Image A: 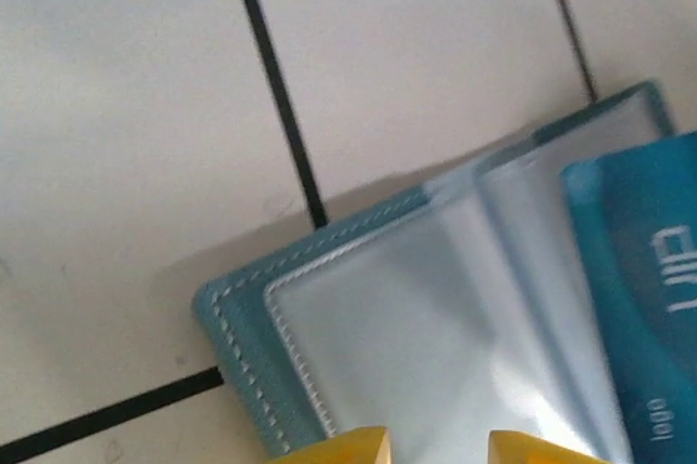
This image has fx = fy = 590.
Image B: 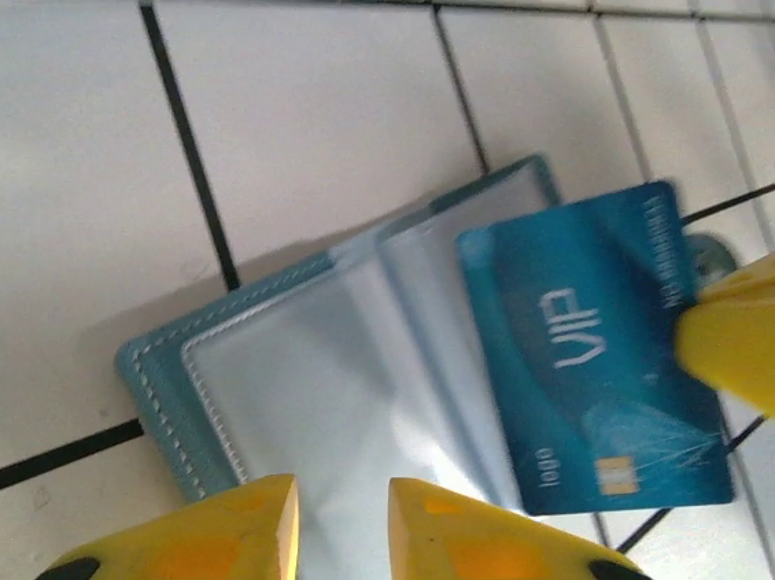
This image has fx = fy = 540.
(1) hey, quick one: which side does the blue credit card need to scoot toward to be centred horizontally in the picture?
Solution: left
